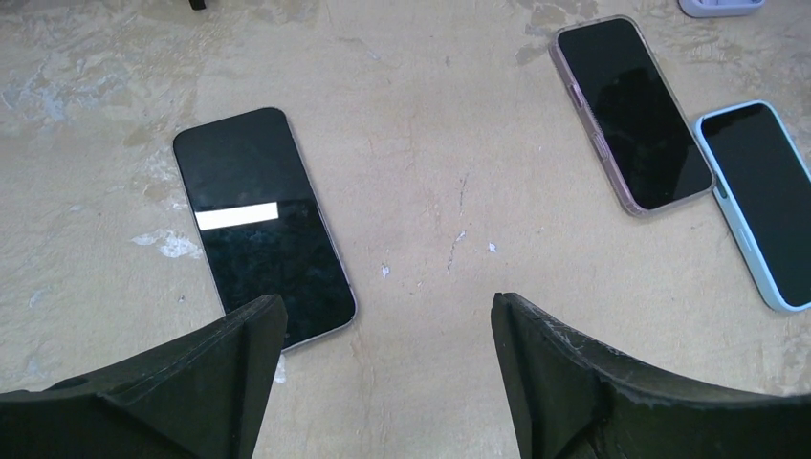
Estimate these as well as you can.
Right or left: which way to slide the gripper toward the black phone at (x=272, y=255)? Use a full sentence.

Horizontally, the black phone at (x=272, y=255) is offset from the gripper to the left.

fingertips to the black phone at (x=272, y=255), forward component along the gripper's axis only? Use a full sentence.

The forward offset of the black phone at (x=272, y=255) from the gripper's fingertips along the approach axis is 6.9 cm.

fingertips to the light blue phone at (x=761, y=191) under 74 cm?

Yes.

